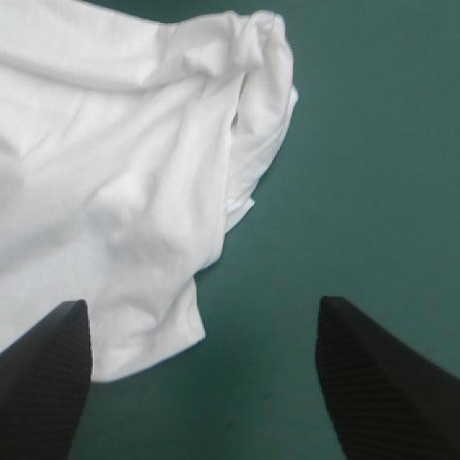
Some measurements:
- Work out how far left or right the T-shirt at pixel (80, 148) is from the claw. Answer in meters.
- Left: 0.088 meters
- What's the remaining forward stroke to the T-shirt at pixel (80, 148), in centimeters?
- 25.0 centimeters
